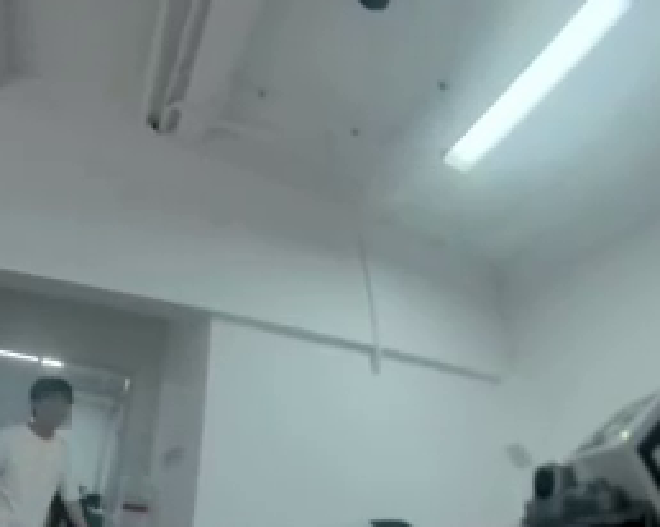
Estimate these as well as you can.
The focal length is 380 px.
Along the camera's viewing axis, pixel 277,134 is 2.74 meters out.
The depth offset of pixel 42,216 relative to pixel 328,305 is -0.74 meters.
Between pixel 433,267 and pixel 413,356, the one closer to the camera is pixel 413,356.
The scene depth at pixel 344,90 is 2.54 meters.
